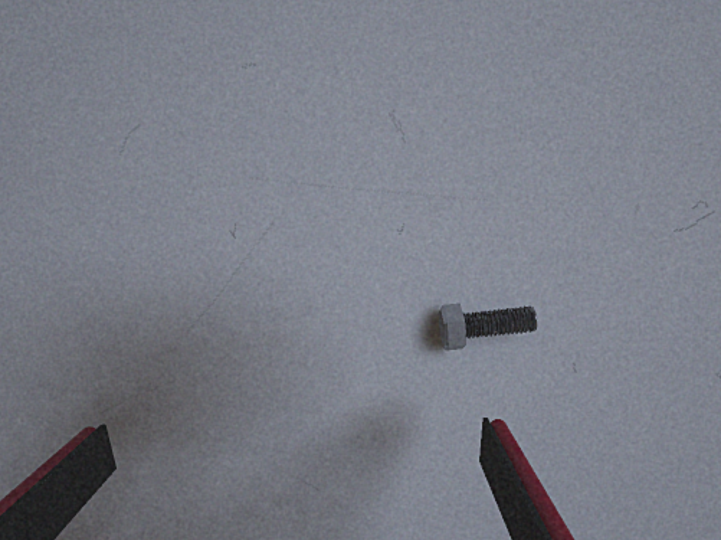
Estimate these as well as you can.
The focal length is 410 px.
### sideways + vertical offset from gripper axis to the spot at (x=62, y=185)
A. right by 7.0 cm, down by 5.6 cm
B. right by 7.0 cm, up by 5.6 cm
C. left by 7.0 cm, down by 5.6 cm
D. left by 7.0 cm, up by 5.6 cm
D

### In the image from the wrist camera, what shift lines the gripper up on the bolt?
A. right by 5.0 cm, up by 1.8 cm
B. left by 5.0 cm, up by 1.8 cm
A

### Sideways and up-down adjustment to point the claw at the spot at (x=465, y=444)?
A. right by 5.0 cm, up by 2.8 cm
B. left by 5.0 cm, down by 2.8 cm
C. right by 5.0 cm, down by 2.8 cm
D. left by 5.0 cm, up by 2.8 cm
C

